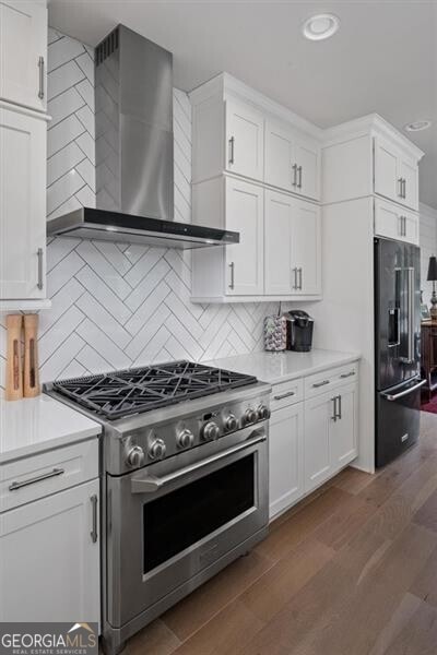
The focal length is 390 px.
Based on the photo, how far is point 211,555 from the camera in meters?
1.75

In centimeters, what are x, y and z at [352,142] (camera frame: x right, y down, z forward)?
(102, -142, 295)

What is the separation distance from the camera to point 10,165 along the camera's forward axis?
153cm

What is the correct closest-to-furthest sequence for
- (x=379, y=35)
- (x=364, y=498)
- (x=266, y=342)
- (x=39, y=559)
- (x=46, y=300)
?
(x=39, y=559), (x=46, y=300), (x=379, y=35), (x=364, y=498), (x=266, y=342)

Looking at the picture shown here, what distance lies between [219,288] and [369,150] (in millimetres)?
1618

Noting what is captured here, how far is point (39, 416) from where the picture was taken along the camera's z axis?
59.6 inches

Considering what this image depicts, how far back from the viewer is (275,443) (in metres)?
2.20

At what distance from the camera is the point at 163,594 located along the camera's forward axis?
5.14ft

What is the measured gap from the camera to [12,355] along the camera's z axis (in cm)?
172

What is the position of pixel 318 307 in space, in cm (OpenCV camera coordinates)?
(84, -17, 324)

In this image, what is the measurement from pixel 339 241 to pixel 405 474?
1.89 meters

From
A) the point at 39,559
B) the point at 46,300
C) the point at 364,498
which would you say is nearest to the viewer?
the point at 39,559

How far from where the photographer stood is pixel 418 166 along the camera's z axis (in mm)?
3990

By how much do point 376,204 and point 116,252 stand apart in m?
1.97

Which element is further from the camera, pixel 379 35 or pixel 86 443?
pixel 379 35

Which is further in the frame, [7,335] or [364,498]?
[364,498]

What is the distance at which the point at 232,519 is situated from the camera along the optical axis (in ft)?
6.11

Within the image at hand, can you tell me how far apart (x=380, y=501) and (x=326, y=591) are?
0.98 m

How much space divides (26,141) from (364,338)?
8.19 feet

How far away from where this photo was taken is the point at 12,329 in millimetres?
1732

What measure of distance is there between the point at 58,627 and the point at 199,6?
261cm

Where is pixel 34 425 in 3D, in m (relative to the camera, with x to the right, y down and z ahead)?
(-0.68, 0.36, 1.42)

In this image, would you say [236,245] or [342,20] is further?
[236,245]
